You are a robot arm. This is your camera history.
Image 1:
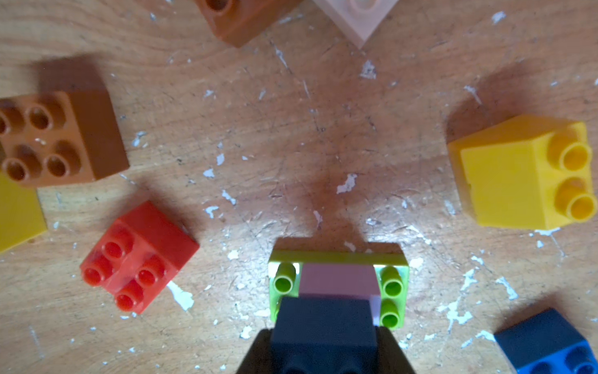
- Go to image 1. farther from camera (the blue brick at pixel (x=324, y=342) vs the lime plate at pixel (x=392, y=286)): lime plate
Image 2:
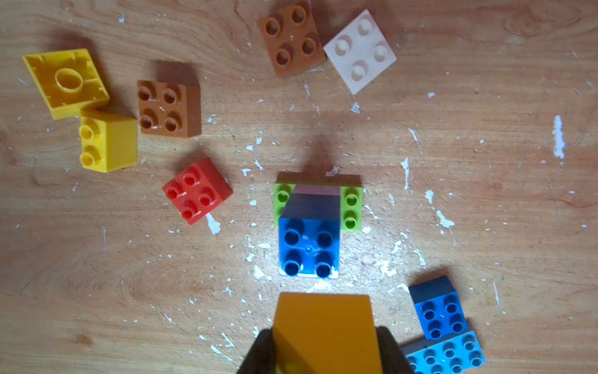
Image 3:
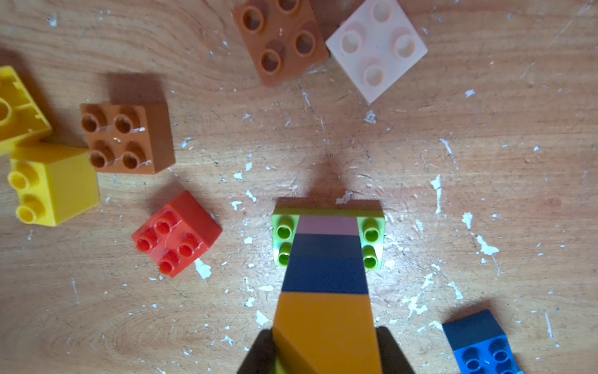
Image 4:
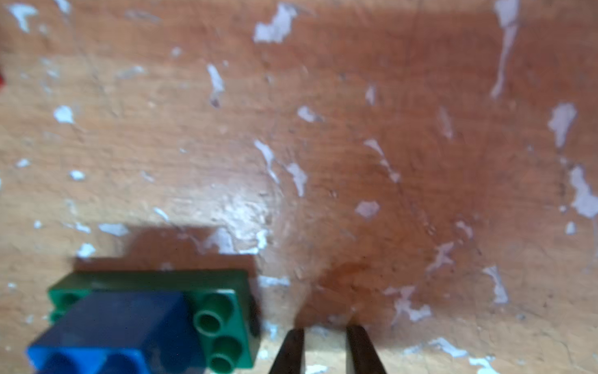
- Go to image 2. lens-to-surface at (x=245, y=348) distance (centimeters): 25.1
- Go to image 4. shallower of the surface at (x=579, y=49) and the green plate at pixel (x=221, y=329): surface at (x=579, y=49)
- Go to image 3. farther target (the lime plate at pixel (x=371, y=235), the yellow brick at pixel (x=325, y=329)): lime plate
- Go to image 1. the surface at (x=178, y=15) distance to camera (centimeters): 11.0
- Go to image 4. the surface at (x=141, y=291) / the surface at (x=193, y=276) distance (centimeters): 1.5
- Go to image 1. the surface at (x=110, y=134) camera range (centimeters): 12.2
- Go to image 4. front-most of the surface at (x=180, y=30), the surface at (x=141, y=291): surface at (x=180, y=30)
